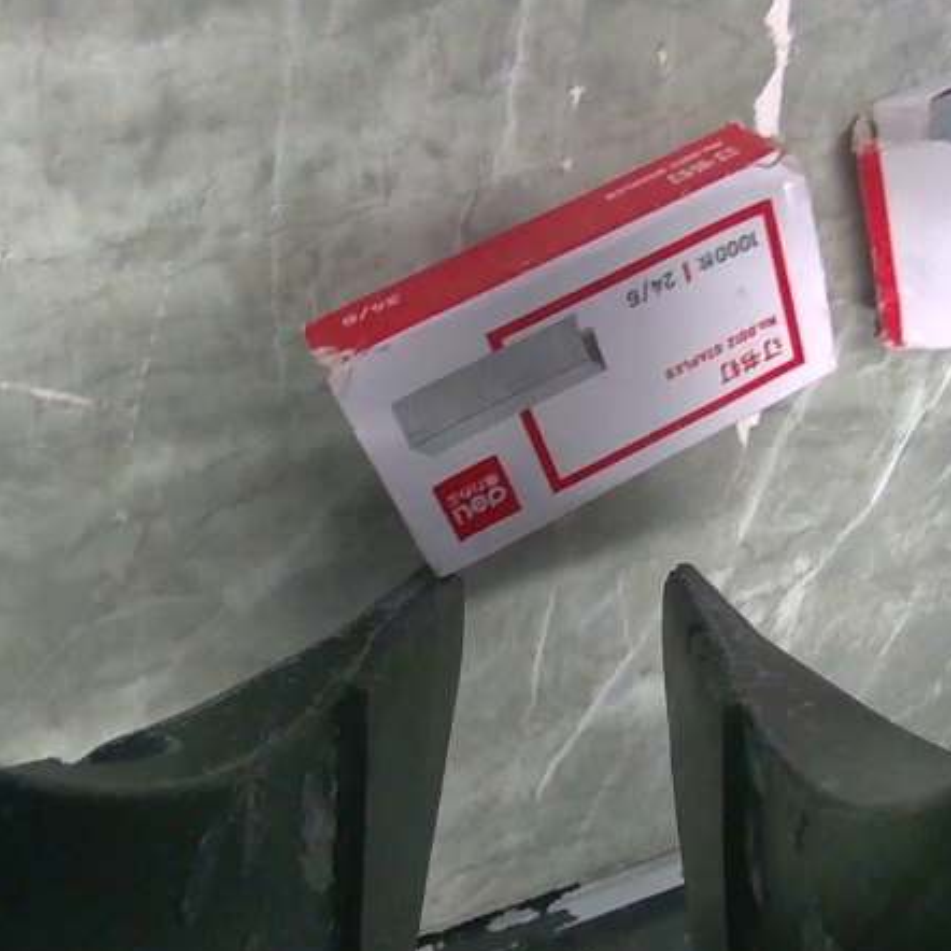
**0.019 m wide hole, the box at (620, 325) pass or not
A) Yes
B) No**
B)

